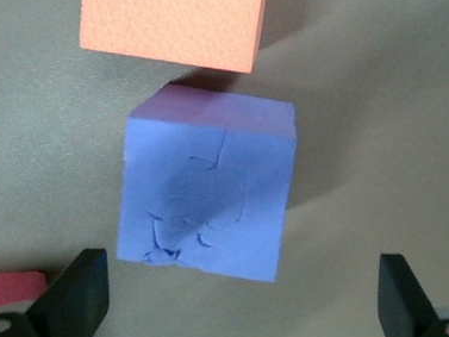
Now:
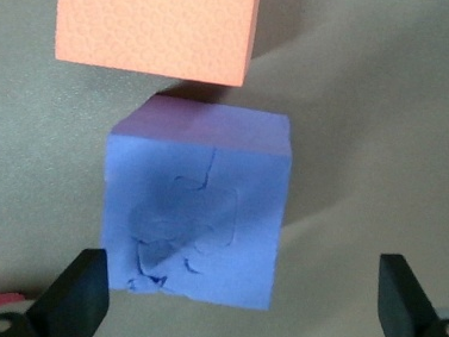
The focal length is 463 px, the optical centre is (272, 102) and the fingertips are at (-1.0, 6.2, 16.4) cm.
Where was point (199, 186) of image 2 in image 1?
[210, 166]
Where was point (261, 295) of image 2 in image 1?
[268, 268]
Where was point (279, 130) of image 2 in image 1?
[285, 116]
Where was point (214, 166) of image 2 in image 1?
[225, 147]
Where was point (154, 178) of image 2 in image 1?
[169, 158]
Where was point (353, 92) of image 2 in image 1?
[354, 81]
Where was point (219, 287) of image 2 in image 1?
[229, 260]
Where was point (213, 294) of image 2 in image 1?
[224, 267]
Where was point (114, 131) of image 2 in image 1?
[132, 115]
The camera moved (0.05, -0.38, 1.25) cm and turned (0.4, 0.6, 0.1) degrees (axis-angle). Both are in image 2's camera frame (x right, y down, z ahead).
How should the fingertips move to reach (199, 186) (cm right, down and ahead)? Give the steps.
Same point in image 1: (210, 166)
Lens distortion: small
Without the rotation = (210, 166) rotated by (-0.4, -0.6, -0.1) degrees = (205, 170)
Disparity in y = 170 - 186 = -16 px
Pixels from centre = 170 - 102 = 68 px
Depth = (focal length * move down - pixels from centre * move ahead) / disparity = (463 * (-0.38) - 68 * 1.25) / (-16) = (-175.94 - 85) / (-16) = -260.94 / (-16) = 16.3 cm
Right of the camera = (x - centre x) * depth / focal length = (199 - 272) * 16.3 / 463 = -2.6 cm
Down from the camera = (y - centre y) * depth / focal length = (186 - 102) * 16.3 / 463 = 3.0 cm
From the fingertips = (right, down, depth) - fingertips = (-2.6, 3.0, 16.3) - (-1.0, 6.2, 16.4) = (-1.6, -3.2, -0.1) cm
Is that point where the fingertips would close? no
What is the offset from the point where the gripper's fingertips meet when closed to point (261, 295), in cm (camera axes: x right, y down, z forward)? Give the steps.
Same point in image 1: (268, 268)
Lens distortion: small
Without the rotation = (268, 268) rotated by (-0.4, -0.6, -0.1) degrees = (263, 272)
Disparity in y = 272 - 295 = -23 px
Pixels from centre = 272 - 102 = 170 px
Depth = (focal length * move down - pixels from centre * move ahead) / disparity = (463 * (-0.38) - 170 * 1.25) / (-23) = (-175.94 - 212.5) / (-23) = -388.44 / (-23) = 16.9 cm
Right of the camera = (x - centre x) * depth / focal length = (261 - 272) * 16.9 / 463 = -0.4 cm
Down from the camera = (y - centre y) * depth / focal length = (295 - 102) * 16.9 / 463 = 7.0 cm
From the fingertips = (right, down, depth) - fingertips = (-0.4, 7.0, 16.9) - (-1.0, 6.2, 16.4) = (0.6, 0.8, 0.5) cm
Is that point where the fingertips would close? yes
